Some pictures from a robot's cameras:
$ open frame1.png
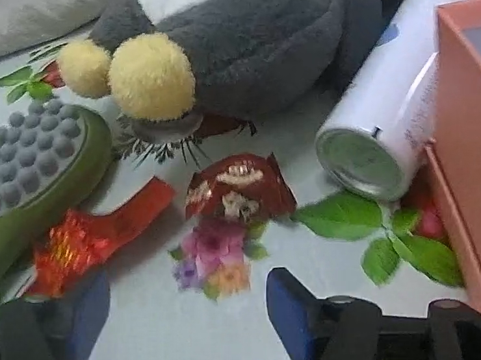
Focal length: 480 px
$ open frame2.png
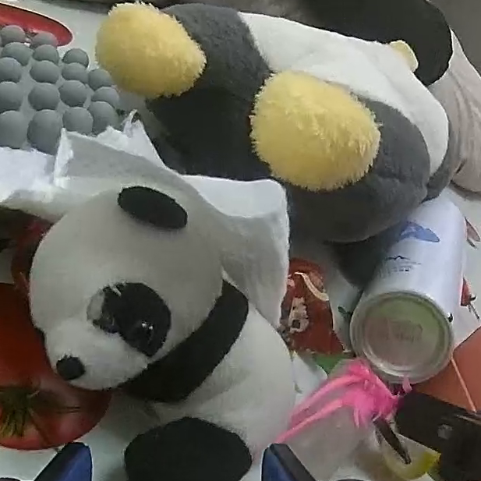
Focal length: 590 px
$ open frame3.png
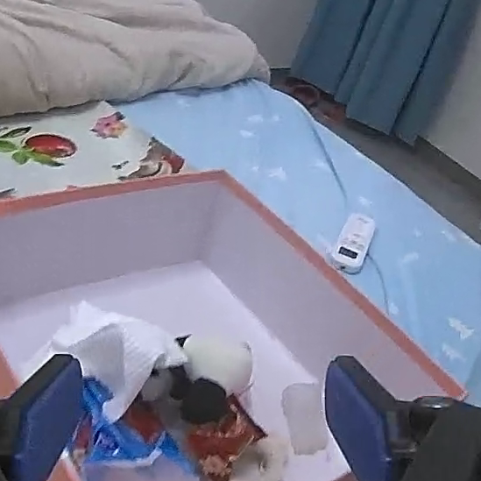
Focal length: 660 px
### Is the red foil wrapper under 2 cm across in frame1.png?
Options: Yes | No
No

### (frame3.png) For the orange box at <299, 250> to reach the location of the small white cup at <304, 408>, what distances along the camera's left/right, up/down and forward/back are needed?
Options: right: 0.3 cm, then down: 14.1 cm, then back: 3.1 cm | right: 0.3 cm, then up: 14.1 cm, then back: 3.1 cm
right: 0.3 cm, then down: 14.1 cm, then back: 3.1 cm

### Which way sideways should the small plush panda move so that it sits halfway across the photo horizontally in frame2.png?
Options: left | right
right

